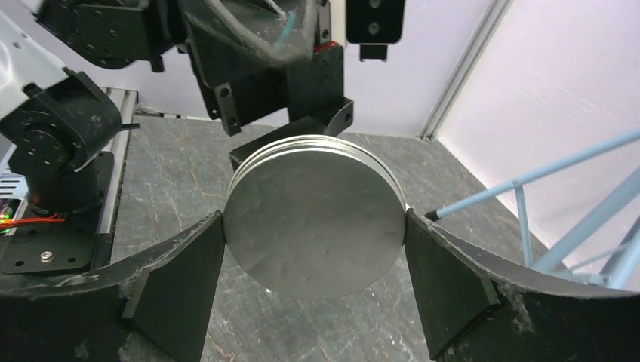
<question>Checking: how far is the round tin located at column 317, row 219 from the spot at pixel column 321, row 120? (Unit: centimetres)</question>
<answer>~10.1 centimetres.</answer>
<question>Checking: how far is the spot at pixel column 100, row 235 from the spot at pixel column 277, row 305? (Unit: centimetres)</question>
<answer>~21.2 centimetres.</answer>
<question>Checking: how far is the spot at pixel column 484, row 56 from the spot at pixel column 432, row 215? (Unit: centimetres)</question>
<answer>~46.0 centimetres.</answer>
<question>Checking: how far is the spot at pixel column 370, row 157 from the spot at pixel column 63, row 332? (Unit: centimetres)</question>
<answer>~10.9 centimetres.</answer>
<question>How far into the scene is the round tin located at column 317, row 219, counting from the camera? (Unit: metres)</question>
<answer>~0.136 metres.</answer>
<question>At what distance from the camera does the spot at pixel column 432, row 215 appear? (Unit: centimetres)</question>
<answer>~54.7 centimetres.</answer>
